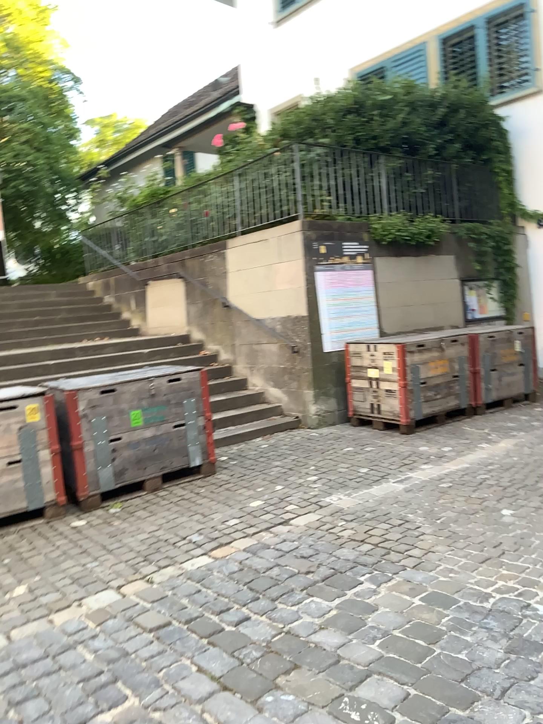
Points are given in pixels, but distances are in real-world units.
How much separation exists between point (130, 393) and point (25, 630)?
222 centimetres

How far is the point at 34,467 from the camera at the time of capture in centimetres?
441

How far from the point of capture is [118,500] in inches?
189

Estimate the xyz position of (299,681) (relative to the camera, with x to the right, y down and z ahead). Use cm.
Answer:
(11, 120, 220)

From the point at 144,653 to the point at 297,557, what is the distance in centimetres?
108

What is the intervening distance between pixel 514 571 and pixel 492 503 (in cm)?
104

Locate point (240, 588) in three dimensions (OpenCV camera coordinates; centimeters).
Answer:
(-15, 119, 306)

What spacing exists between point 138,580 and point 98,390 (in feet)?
6.04

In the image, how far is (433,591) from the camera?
2.76m

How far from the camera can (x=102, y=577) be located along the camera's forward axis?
3443mm

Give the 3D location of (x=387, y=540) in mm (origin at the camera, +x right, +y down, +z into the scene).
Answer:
(676, 1073, 3471)

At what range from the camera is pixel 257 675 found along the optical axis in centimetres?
227

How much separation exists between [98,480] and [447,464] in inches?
110

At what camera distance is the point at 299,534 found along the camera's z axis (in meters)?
3.73

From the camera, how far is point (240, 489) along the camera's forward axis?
4.82 metres

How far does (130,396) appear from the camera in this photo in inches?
192

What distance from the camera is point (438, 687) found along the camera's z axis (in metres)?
2.07
